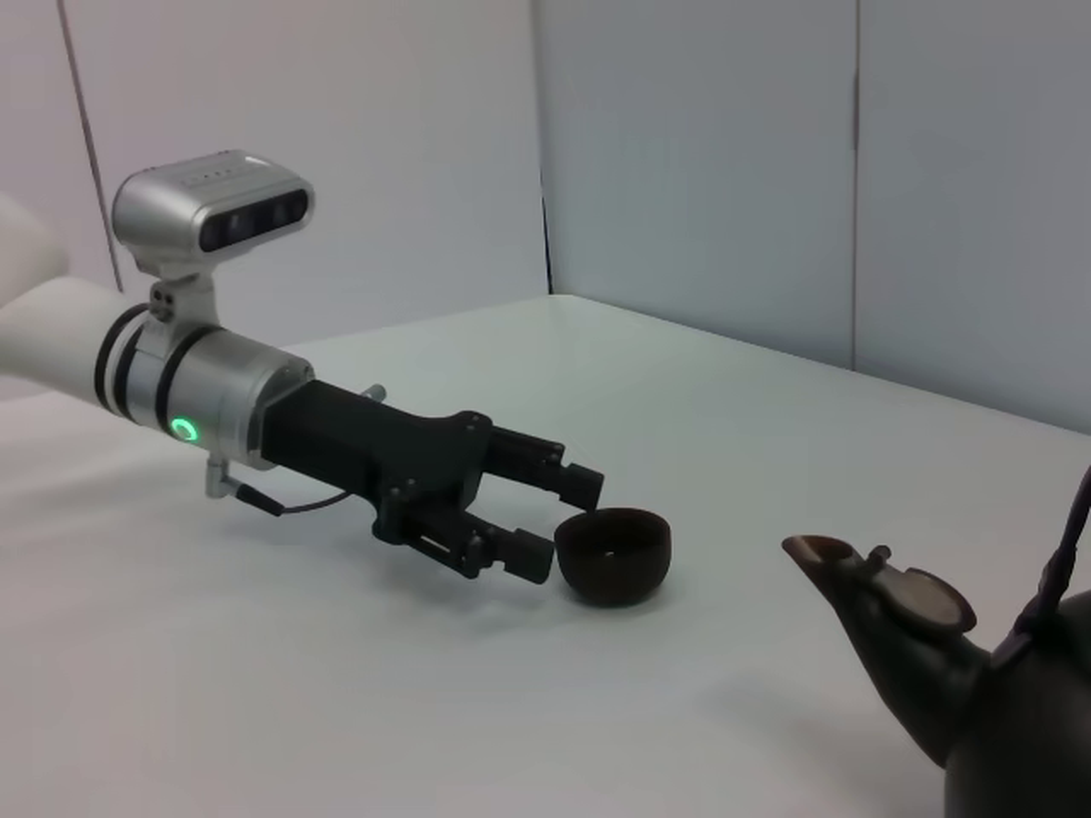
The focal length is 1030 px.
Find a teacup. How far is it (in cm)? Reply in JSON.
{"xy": [614, 559], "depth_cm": 44.0}
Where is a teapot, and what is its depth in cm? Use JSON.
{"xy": [1006, 750], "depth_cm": 22.1}
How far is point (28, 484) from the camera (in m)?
0.639
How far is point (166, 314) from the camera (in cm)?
46.4
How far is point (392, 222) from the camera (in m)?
0.953
